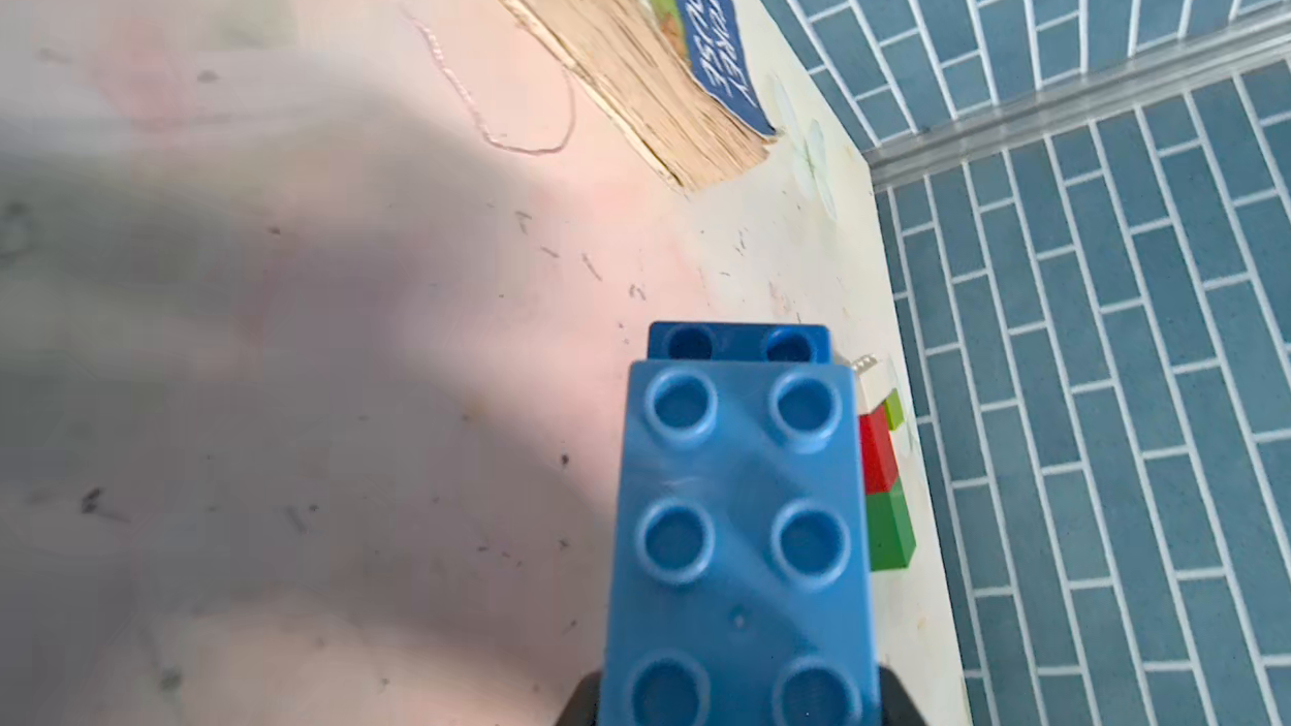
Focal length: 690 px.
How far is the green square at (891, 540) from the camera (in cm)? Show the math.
True span: about 3.7 cm
Opposite edges: (887, 492), (894, 568)
Span in the image = sqrt((894 - 887)^2 + (568 - 492)^2) = 76 px
Depth = focal length * true span / span in the image = 690 * 3.7 / 76 = 33.6 cm
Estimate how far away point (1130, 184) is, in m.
0.675
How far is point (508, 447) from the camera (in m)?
0.170
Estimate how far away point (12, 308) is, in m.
0.095
